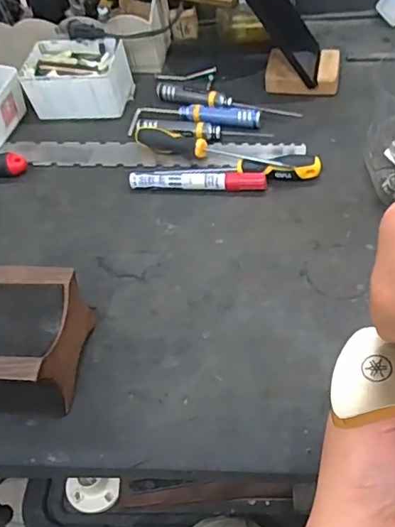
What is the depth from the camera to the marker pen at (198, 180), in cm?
49.9
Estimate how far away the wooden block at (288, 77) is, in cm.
57.3
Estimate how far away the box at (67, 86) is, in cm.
57.6
